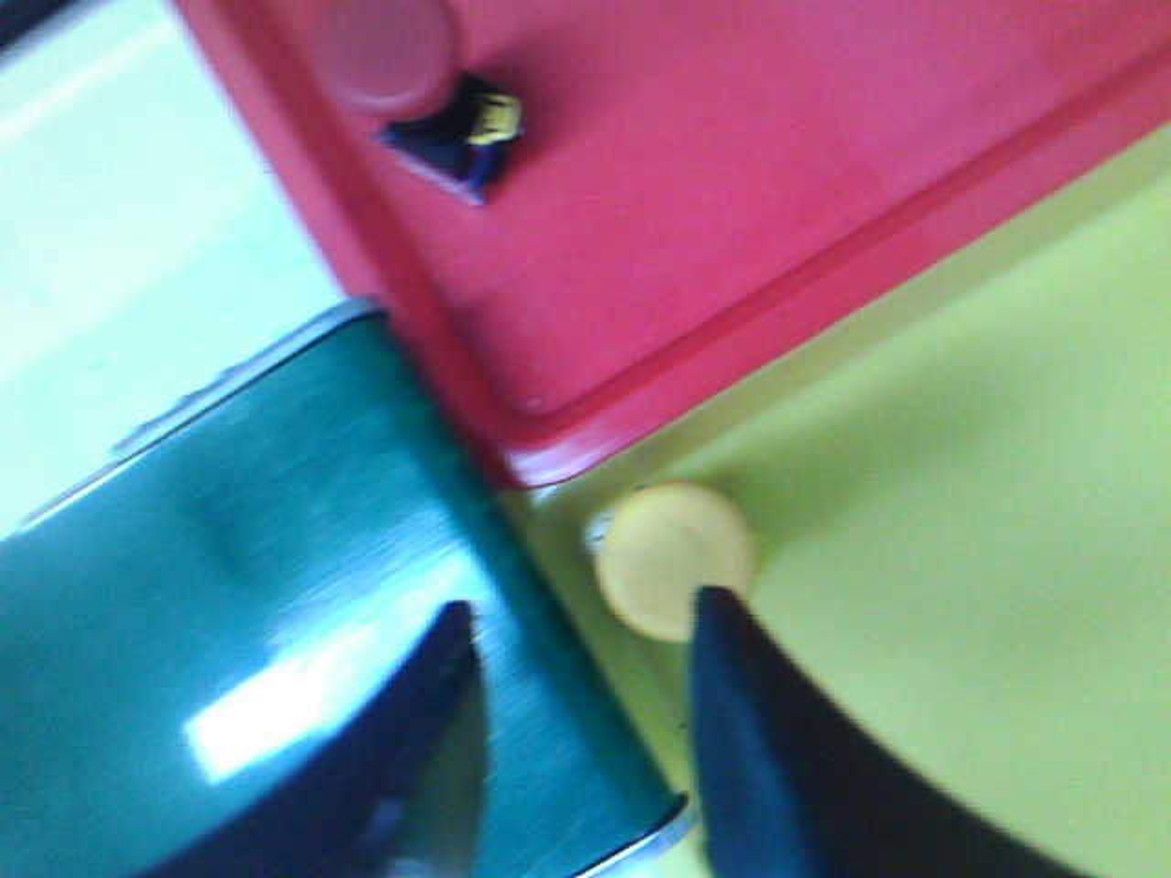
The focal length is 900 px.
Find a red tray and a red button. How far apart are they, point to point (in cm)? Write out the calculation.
Red tray: pixel (738, 169), depth ≈ 29.4 cm
Red button: pixel (388, 53), depth ≈ 22.8 cm
Difference in the image plane ≈ 10.0 cm
Depth difference = 29.4 − 22.8 = 6.6 cm
Straight-line distance = √(difference in the image plane² + depth difference²) = √(10.0² + 6.6²) = 12.0 cm
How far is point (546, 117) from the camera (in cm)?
30.2
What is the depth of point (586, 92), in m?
0.301
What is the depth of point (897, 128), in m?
0.289
